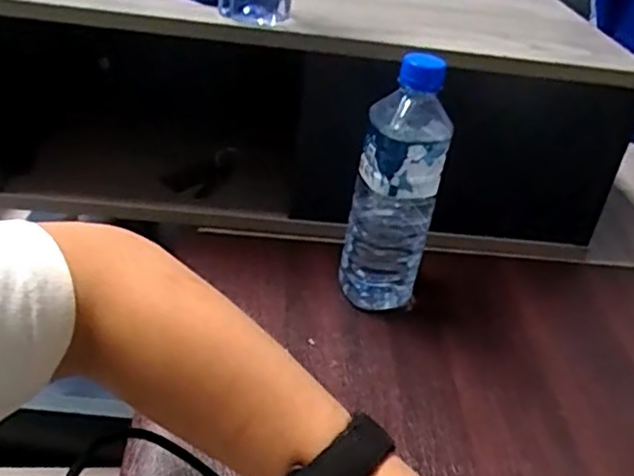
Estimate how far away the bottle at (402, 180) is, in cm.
54.2
